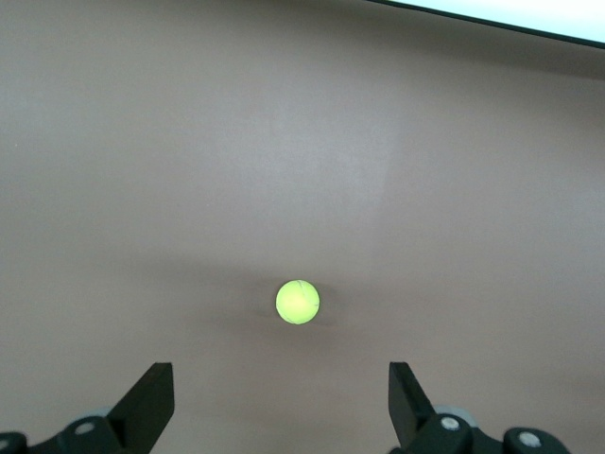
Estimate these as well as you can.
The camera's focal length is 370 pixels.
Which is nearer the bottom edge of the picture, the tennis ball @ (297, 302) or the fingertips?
the fingertips
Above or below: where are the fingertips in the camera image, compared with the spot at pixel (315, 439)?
above
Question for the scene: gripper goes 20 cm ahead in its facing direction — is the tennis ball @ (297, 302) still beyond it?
yes
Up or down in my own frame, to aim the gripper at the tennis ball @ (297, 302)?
down
